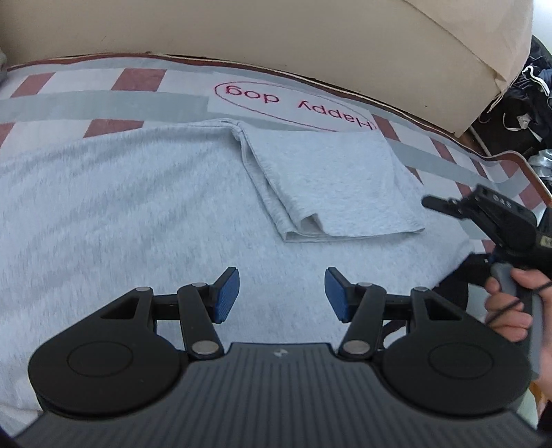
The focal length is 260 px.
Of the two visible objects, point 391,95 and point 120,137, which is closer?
point 120,137

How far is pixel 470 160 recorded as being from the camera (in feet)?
1.914

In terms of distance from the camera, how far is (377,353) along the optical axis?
0.061 meters

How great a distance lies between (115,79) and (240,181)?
0.256 metres

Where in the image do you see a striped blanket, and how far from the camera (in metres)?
[104, 103], 0.240 metres

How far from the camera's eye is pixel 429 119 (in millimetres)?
498

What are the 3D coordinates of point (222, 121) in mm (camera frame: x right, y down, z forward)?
(-65, -119, 272)

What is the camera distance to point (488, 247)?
0.401 m

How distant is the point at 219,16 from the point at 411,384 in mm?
433

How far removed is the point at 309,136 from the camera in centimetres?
31.4

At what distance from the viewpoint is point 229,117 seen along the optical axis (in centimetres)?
28.8

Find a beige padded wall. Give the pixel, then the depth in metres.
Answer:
(276, 38), 0.326 metres

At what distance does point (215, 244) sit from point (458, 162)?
63.1 cm

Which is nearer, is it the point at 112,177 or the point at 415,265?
the point at 112,177

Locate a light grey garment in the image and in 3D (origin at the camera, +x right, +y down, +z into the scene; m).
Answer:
(121, 214), at (-0.134, -0.010, 0.190)

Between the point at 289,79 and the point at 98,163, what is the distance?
0.338 meters

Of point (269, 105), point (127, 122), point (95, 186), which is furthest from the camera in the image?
point (269, 105)

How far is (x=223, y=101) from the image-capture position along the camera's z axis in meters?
0.304

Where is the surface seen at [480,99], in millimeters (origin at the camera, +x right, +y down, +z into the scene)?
(492, -308, 423)

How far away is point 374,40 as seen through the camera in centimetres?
33.1
